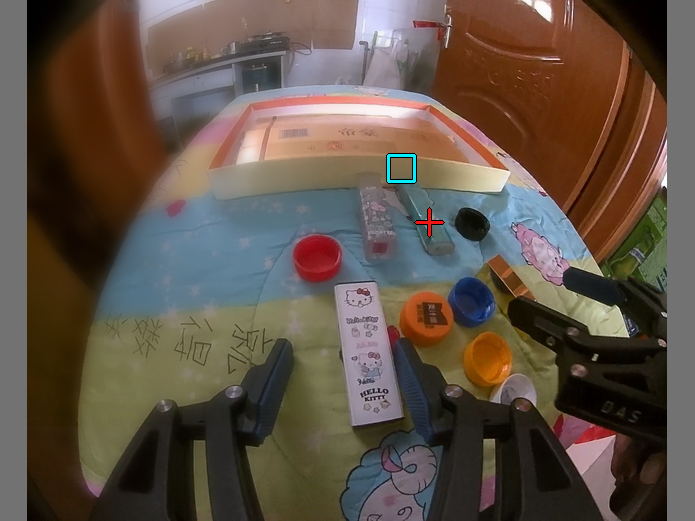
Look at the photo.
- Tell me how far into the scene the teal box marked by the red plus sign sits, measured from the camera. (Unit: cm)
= 17.3
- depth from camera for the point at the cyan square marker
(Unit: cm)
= 19.7
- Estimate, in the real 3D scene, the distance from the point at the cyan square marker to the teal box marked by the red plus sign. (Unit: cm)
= 6.1
